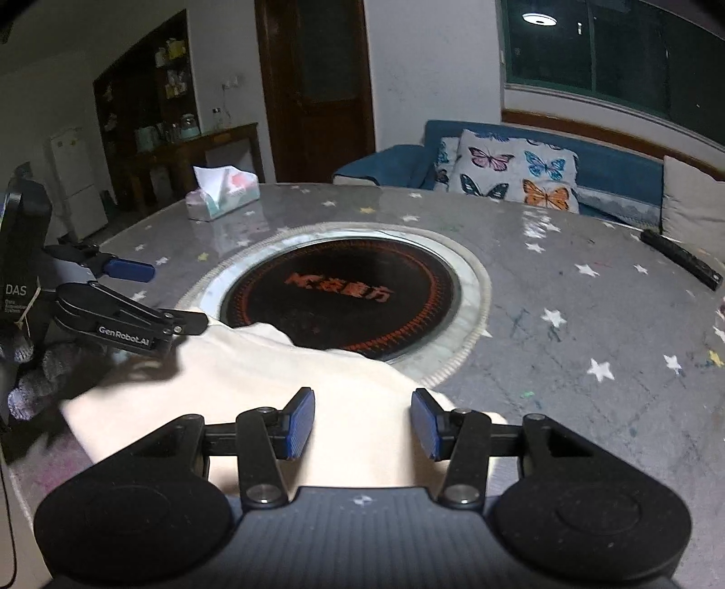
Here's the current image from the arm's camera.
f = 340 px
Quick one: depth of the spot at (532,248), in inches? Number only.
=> 14.4
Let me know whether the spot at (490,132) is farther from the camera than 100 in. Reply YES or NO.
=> NO.
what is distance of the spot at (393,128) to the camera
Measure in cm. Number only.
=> 186.5
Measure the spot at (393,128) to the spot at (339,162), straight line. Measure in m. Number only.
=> 0.558
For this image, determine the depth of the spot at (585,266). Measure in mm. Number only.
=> 330
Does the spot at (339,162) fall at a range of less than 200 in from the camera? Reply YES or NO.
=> YES.
